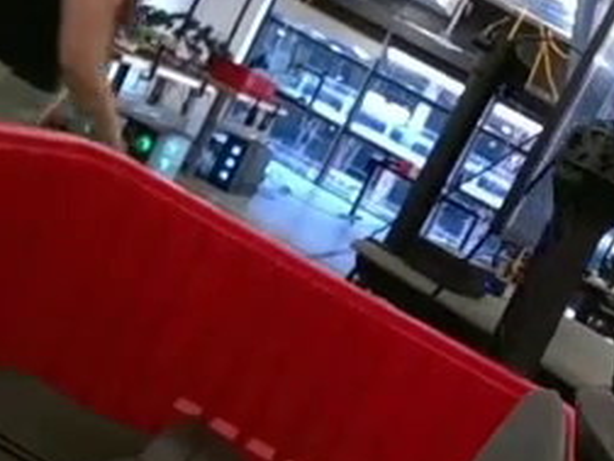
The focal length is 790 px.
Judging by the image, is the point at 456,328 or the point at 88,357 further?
the point at 456,328

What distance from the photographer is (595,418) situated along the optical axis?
9.0cm

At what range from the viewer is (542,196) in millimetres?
1279

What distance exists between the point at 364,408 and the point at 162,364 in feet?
0.568

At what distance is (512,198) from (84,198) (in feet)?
2.733

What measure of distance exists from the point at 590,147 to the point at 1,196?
452 millimetres

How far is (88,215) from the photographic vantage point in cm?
70.0

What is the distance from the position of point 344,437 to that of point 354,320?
0.312 feet

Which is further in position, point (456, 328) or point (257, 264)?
point (456, 328)

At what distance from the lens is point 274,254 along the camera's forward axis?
0.666 metres

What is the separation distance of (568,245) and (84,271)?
41.5 centimetres

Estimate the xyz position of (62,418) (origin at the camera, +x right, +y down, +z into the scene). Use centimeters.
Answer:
(-17.9, 14.3, 64.2)

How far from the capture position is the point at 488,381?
0.601 metres

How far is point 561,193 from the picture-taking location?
2.218ft

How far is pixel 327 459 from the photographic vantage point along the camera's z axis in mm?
642

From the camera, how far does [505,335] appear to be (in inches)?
28.16

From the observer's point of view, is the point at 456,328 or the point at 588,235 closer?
the point at 588,235

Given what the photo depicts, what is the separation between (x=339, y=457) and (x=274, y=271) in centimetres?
15.9

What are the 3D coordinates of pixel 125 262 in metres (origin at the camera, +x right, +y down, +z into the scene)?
(-0.144, 0.027, 0.700)

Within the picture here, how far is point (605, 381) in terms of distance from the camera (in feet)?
4.226

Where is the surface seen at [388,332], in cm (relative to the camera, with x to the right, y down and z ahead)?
(6.6, 8.2, 63.2)
